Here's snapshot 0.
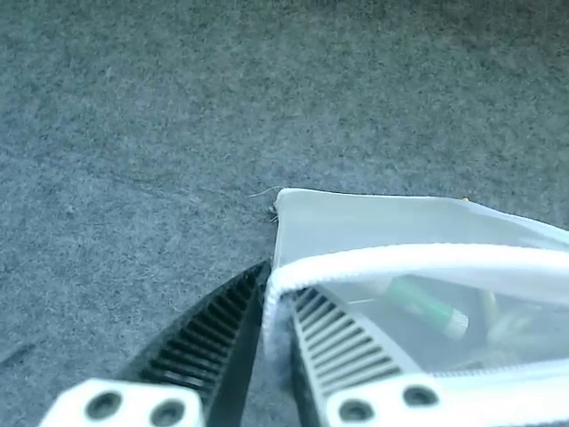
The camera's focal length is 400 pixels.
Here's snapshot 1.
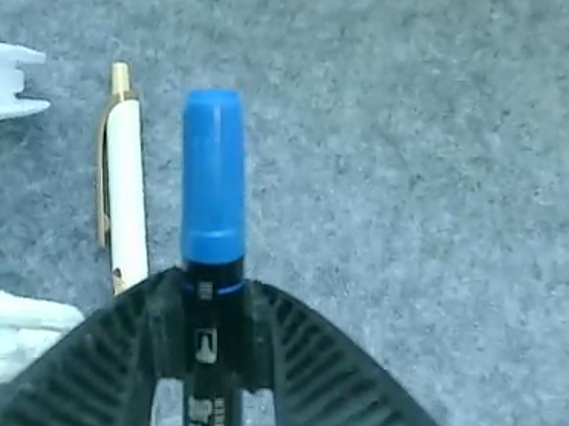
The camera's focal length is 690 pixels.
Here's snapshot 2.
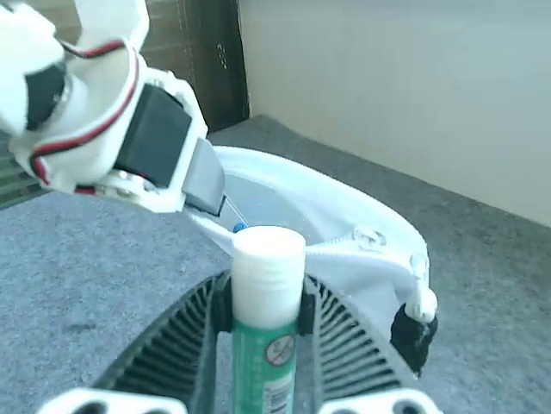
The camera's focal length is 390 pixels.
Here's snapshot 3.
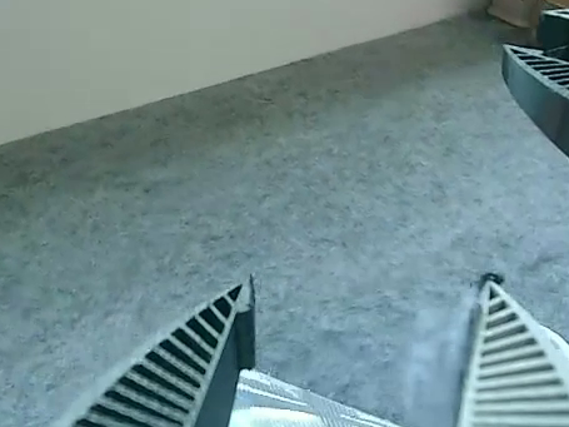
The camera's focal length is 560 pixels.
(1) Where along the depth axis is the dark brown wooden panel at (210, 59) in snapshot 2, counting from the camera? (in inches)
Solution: 27.6 inches.
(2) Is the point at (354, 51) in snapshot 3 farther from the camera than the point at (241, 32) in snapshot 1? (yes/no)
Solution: Yes.
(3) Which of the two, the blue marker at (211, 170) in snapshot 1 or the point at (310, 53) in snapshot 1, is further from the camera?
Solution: The point at (310, 53) in snapshot 1.
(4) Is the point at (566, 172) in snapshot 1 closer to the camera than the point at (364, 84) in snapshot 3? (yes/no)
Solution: Yes.
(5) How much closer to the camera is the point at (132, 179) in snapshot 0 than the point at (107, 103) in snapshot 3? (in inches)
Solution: 9.0 inches.
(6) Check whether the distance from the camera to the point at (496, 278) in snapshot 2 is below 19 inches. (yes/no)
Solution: Yes.
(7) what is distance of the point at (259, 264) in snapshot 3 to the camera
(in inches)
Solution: 14.4 inches.
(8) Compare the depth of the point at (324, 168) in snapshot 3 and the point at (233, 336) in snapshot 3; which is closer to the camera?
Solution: The point at (233, 336) in snapshot 3.
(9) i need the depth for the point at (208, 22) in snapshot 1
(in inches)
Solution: 9.0 inches.
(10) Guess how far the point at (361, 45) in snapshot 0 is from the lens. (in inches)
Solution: 12.6 inches.
